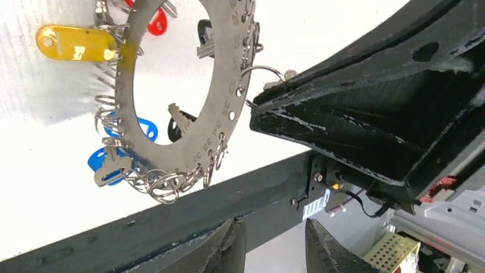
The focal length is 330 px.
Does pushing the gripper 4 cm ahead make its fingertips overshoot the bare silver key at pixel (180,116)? no
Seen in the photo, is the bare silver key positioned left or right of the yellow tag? right
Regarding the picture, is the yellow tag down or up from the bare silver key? up
